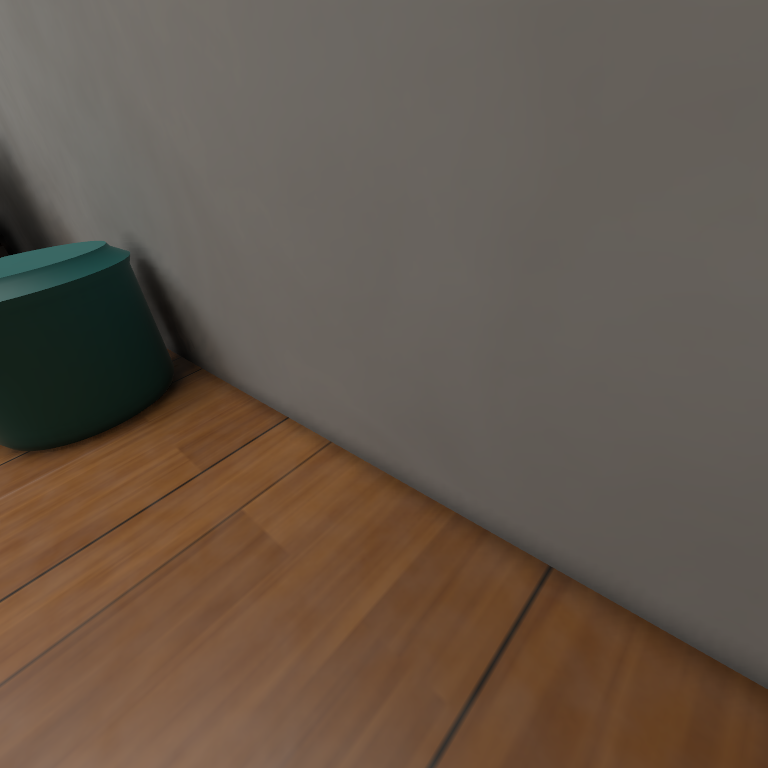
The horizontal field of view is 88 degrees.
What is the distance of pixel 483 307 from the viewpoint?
348mm

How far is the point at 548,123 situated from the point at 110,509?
754 millimetres

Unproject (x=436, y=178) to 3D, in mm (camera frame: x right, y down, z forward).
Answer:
(42, -165, 320)

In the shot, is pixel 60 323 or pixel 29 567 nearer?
pixel 29 567

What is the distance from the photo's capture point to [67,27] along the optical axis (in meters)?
0.636

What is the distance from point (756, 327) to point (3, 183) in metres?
2.620

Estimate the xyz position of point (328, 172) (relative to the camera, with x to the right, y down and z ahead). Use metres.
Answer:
(-0.055, -0.211, 0.398)

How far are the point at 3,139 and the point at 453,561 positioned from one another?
1934 millimetres

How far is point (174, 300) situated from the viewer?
920 millimetres

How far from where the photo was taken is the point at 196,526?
1.897 feet

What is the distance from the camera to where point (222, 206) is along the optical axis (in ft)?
1.872

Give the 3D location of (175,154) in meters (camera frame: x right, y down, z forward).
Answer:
(-0.310, -0.341, 0.592)

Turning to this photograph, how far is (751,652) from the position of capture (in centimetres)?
32.9

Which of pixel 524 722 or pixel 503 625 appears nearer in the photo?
pixel 524 722

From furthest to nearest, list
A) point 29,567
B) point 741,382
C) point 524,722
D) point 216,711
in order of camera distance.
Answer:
point 29,567, point 216,711, point 524,722, point 741,382

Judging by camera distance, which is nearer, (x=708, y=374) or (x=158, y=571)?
(x=708, y=374)

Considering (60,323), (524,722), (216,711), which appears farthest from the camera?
(60,323)

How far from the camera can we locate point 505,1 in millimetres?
235

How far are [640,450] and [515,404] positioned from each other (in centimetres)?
10.5

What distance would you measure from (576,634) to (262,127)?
615 mm

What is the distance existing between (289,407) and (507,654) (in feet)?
1.713

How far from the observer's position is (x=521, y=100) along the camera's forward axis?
0.832ft

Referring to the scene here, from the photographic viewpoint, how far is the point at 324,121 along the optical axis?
1.215 feet
